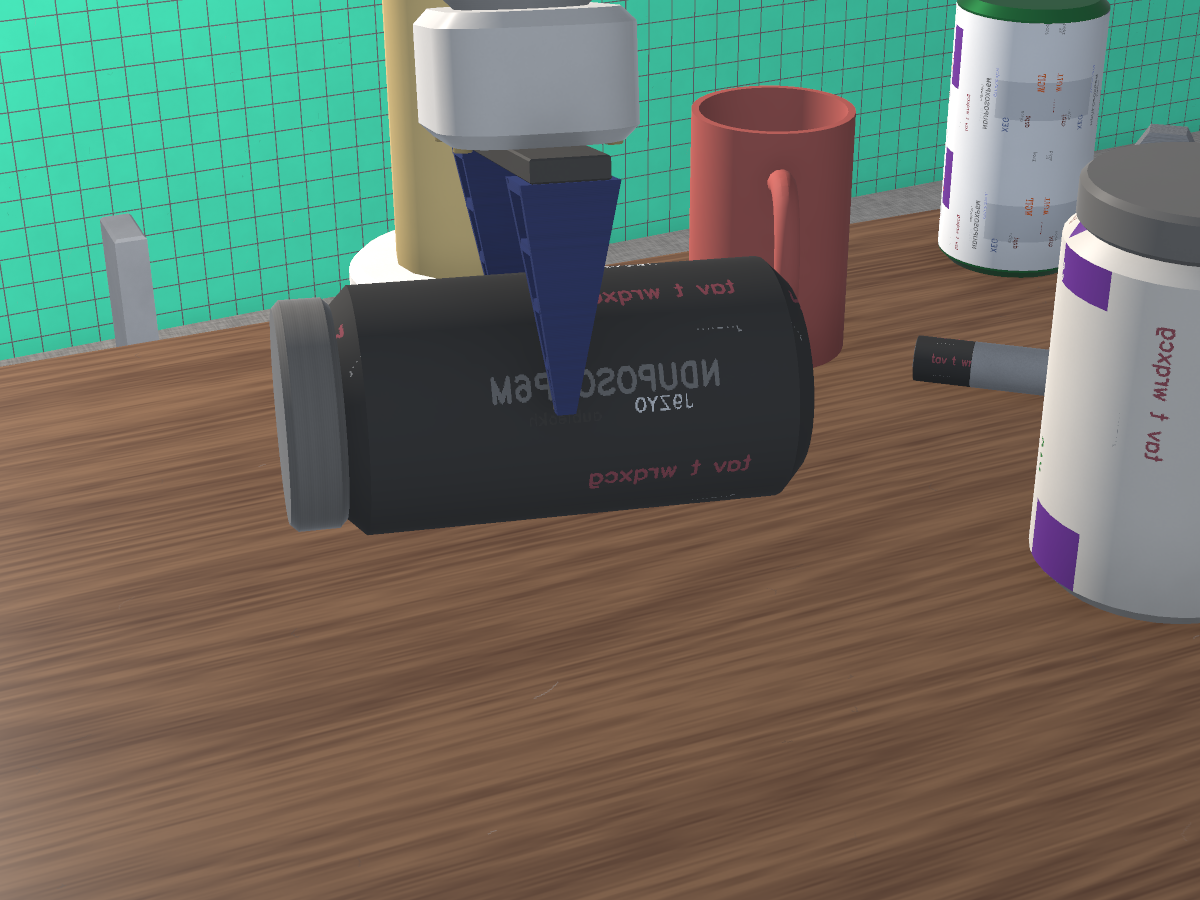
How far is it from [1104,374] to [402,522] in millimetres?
222

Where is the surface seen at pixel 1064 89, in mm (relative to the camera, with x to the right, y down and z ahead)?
(200, -155, 831)

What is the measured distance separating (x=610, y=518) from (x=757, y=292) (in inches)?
7.09

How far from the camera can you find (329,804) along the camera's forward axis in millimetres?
530

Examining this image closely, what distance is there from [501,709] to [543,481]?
0.10m

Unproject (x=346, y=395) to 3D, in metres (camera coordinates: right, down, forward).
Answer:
(-0.064, -0.014, 0.485)

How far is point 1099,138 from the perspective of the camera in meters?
3.73

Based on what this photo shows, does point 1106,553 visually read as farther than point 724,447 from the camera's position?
Yes

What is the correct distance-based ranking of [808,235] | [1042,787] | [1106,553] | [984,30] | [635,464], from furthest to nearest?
[984,30] > [808,235] > [1106,553] > [1042,787] > [635,464]

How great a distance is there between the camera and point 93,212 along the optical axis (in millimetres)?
2856

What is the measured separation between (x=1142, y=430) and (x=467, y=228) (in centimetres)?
30.1

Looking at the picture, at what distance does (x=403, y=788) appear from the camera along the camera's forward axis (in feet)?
1.76

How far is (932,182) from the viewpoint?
140.83 inches

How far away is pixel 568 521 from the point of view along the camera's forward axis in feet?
2.21

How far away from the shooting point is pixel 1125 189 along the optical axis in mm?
572

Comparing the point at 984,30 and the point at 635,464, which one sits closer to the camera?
the point at 635,464

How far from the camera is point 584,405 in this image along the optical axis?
0.49m
